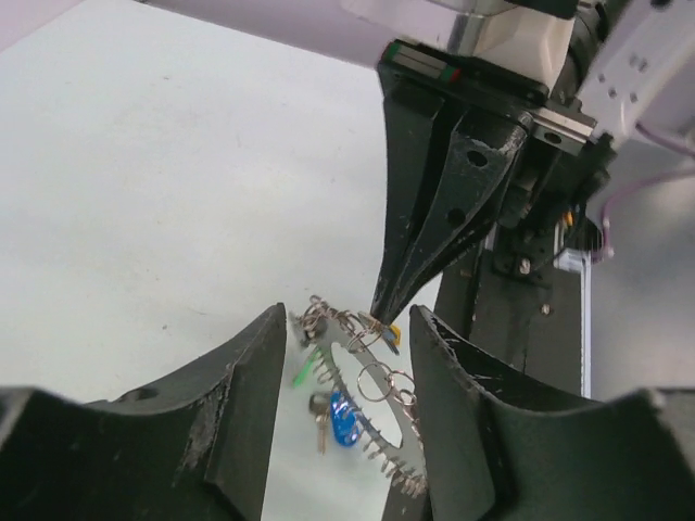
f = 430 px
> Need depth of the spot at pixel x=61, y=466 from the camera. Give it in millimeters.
39 millimeters
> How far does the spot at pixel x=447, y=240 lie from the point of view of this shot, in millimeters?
178 millimeters
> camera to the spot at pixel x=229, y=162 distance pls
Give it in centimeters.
53.6 centimeters
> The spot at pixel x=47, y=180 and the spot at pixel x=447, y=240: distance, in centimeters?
50.6 centimeters
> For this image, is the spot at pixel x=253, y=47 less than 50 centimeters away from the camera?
No
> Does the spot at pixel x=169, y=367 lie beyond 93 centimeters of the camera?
No
